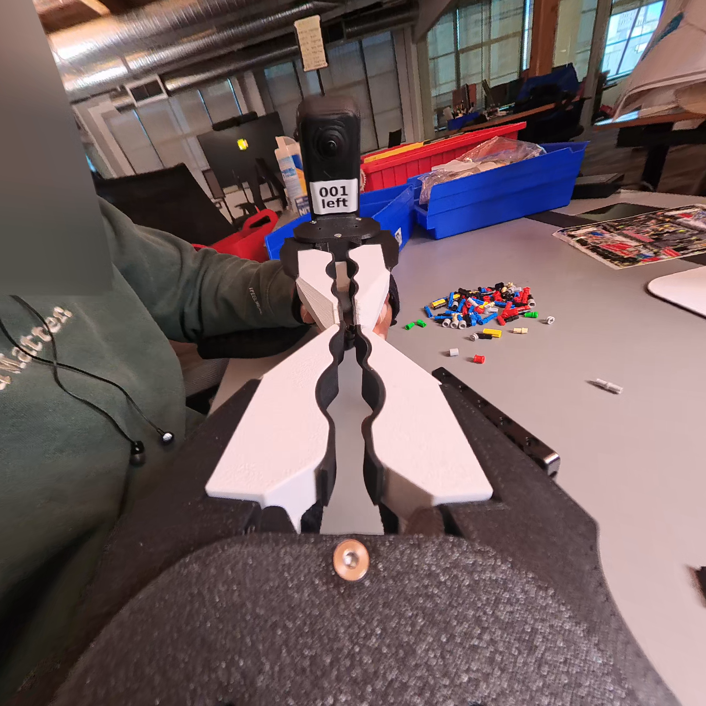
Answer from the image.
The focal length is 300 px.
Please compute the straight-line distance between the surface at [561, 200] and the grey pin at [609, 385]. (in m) 0.53 m
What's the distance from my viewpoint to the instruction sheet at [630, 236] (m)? 0.41 m
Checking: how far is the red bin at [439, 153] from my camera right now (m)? 0.74 m
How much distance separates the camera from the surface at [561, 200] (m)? 0.58 m
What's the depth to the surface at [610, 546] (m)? 0.15 m
